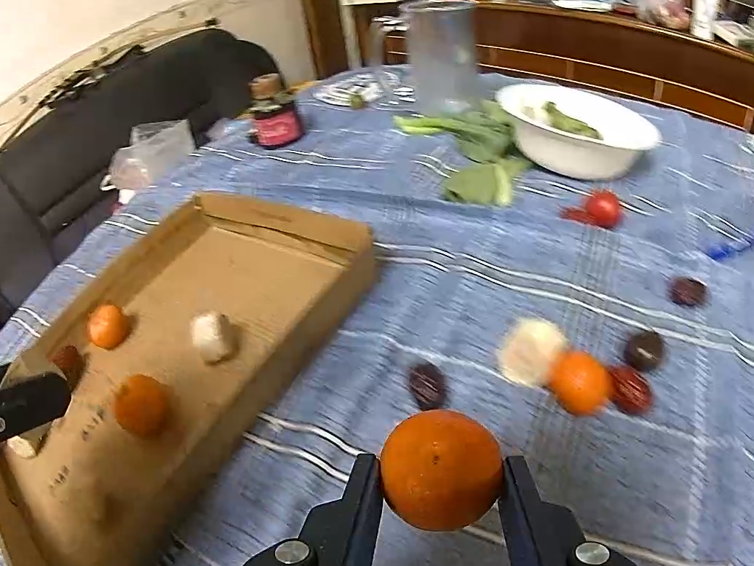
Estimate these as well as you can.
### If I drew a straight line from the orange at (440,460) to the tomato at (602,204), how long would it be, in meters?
Roughly 0.279 meters

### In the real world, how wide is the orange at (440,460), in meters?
Roughly 0.031 meters

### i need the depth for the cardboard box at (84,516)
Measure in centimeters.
Roughly 17.6 centimeters

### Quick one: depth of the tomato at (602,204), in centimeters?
Roughly 31.4 centimeters

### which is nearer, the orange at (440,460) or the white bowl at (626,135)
The orange

